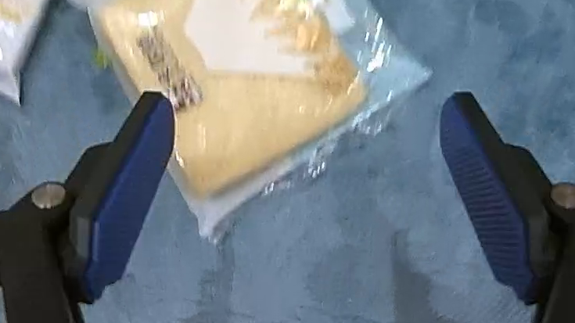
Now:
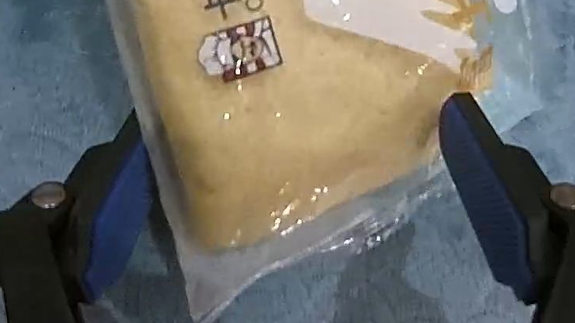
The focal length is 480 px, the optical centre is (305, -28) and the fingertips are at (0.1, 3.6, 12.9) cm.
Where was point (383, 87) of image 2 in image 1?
[269, 95]
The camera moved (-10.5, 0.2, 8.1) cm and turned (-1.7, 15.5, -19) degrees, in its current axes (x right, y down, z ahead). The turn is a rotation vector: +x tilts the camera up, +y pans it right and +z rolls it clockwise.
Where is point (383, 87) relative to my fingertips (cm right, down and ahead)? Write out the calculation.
Same point in image 1: (269, 95)
Lens distortion: small
Corrected for the turn = (269, 95) rotated by (1.7, -15.5, 19) degrees = (96, 46)
Disparity in x = 96 − 383 = -287 px
Pixels from centre = 96 − 305 = -209 px
Depth = (focal length × move right − pixels from centre × move ahead) / disparity = (480 × (-10.5) − (-209) × 8.1) / (-287) = (-5040 − (-1692.9)) / (-287) = -3347.1 / (-287) = 11.7 cm
Right of the camera = (x − centre x) × depth / focal length = (383 − 305) × 11.7 / 480 = 1.9 cm
Down from the camera = (y − centre y) × depth / focal length = (87 − (-28)) × 11.7 / 480 = 2.8 cm
From the fingertips = (right, down, depth) − fingertips = (1.9, 2.8, 11.7) − (0.1, 3.6, 12.9) = (1.8, -0.8, -1.2) cm
If I closed now, would that point be between the fingertips? maybe
